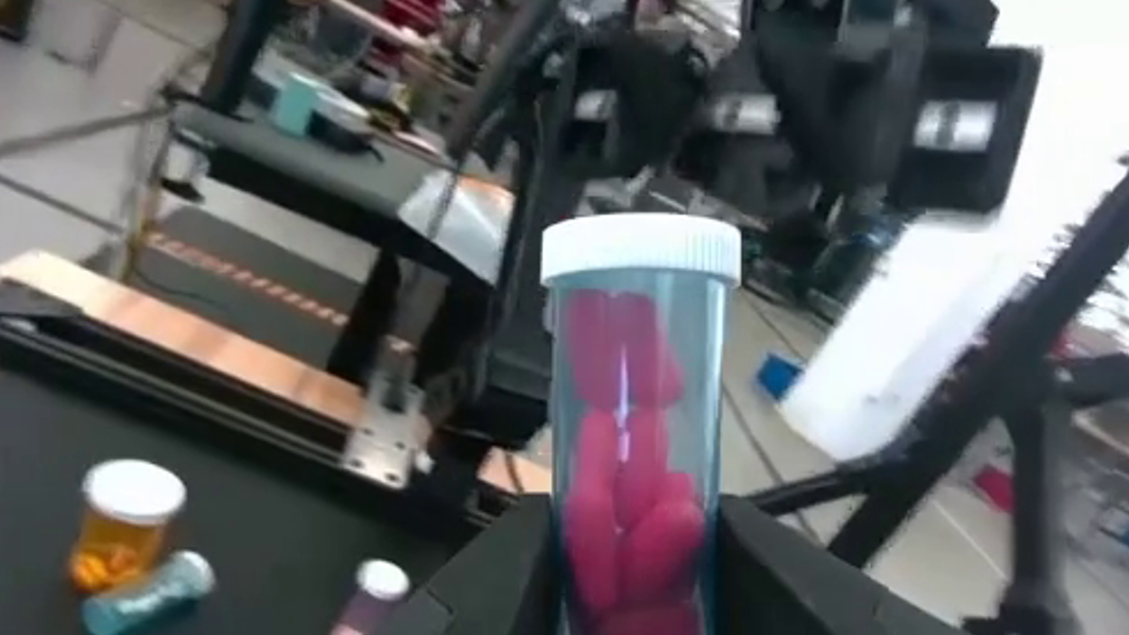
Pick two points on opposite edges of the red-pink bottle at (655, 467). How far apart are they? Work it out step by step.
Real span ≈ 2.1 cm
Opposite edges: (555, 467), (719, 467)
Apparent span = 719 - 555 = 164 px
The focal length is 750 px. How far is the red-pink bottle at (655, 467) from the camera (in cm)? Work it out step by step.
Distance = focal length · real span / apparent span = 750 · 2.1 / 164 = 9.6 cm
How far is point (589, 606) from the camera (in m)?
0.097
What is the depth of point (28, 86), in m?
3.192
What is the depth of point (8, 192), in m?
2.398
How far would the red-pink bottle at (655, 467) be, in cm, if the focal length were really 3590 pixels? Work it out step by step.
Distance = focal length · real span / apparent span = 3590 · 2.1 / 164 = 46.0 cm
